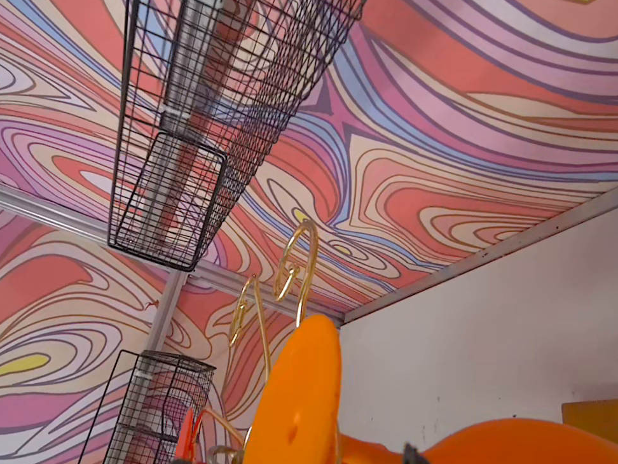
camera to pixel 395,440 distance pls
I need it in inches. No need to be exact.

26 inches

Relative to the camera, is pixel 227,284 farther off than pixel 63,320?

yes

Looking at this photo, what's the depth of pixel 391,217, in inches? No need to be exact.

25 inches

